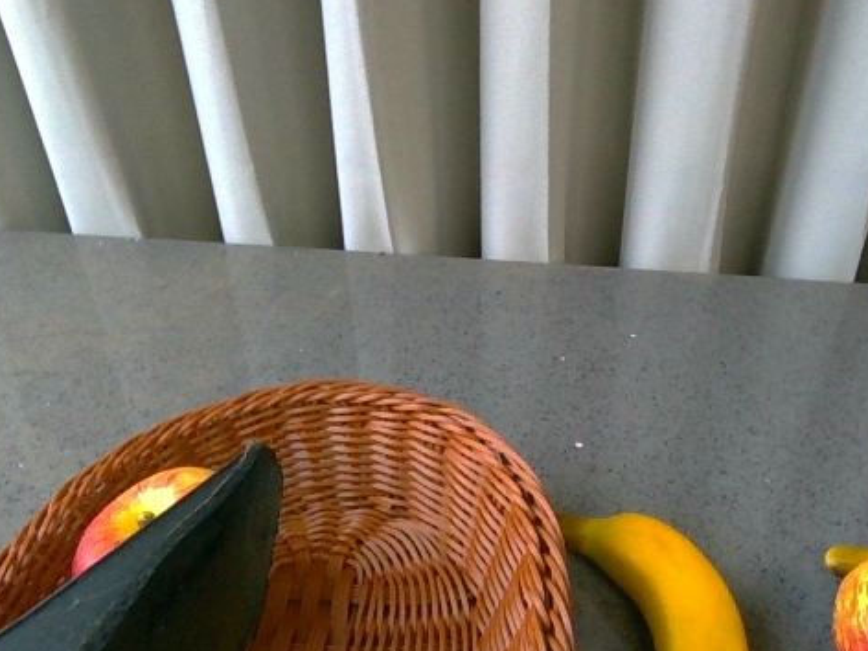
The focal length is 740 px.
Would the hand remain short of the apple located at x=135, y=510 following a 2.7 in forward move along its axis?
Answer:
Yes.
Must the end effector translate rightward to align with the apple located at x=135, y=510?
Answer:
No.
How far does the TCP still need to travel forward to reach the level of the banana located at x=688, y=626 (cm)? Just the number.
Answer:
13.2
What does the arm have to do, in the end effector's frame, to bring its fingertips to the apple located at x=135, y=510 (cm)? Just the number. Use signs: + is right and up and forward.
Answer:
-16.4, -15.5, 14.8
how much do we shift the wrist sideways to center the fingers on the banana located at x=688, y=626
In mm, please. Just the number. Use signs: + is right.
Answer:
72
